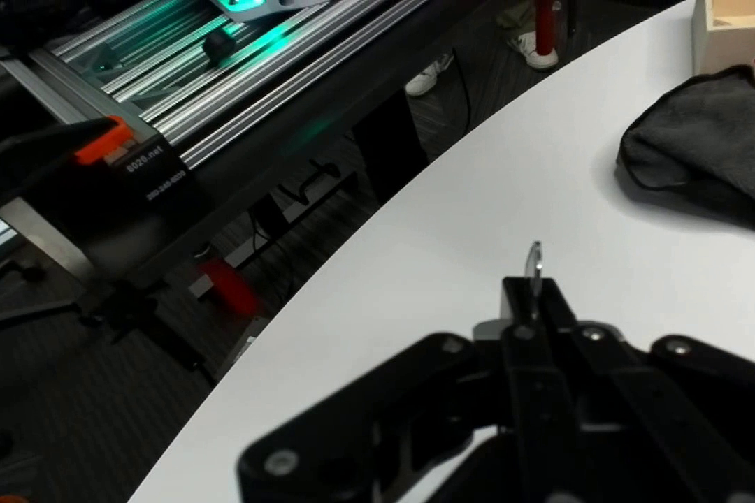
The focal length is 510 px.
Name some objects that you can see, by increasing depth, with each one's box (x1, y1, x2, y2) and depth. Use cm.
1. white shoe: [508, 31, 559, 71], 185.1 cm
2. white shoe: [405, 54, 453, 97], 188.7 cm

